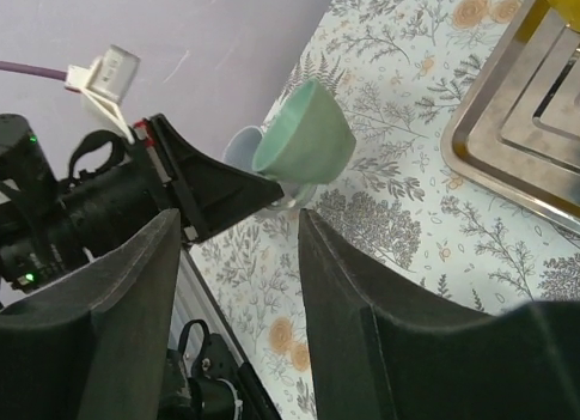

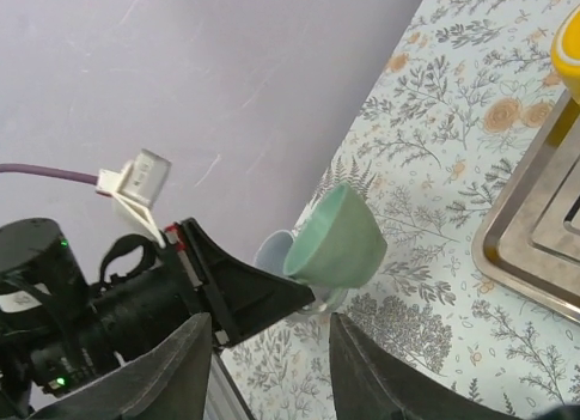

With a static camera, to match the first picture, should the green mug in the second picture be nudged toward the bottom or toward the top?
toward the top
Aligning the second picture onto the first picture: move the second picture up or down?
up
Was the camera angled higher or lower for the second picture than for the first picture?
higher
